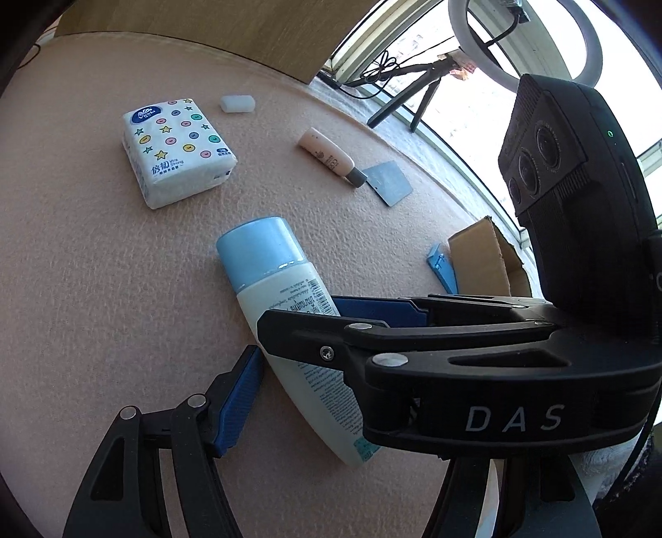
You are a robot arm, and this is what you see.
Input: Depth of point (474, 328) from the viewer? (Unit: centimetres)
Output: Approximately 6.5 centimeters.
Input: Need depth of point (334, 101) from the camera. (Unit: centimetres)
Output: Approximately 32.0 centimeters.
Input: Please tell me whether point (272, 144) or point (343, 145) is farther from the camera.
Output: Point (343, 145).
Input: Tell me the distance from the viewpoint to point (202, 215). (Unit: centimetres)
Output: Approximately 13.8 centimeters.
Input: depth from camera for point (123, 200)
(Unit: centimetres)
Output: Approximately 10.8 centimeters.
